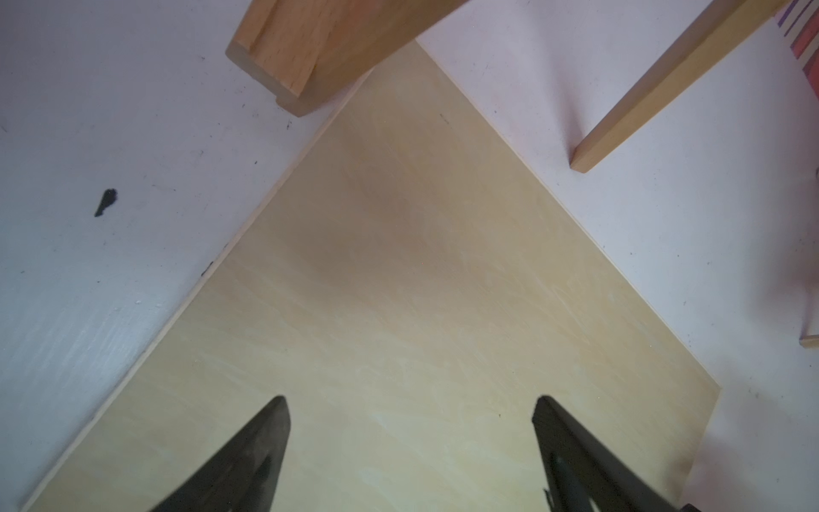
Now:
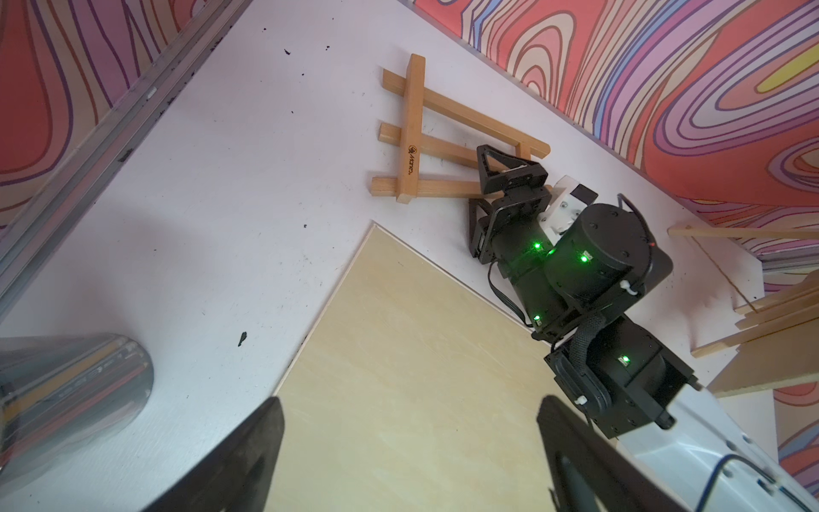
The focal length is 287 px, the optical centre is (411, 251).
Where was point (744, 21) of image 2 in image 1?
out of view
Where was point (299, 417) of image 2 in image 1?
[222, 370]
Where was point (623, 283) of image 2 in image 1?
moved
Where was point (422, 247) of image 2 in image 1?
[484, 101]
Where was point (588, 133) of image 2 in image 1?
out of view
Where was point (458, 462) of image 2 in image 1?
[494, 462]
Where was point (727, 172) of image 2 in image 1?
out of view
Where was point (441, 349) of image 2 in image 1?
[494, 284]
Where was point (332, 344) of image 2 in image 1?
[298, 246]
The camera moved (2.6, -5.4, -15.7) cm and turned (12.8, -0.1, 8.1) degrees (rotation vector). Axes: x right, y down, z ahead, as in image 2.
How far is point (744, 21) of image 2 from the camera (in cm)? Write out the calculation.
Same point in image 1: out of view, so can't triangulate
Estimated depth ≈ 38.1 cm
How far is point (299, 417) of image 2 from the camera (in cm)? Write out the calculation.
Same point in image 1: (222, 370)
Lens distortion: small, but non-square pixels can throw off triangulation
Estimated depth ≈ 28.7 cm
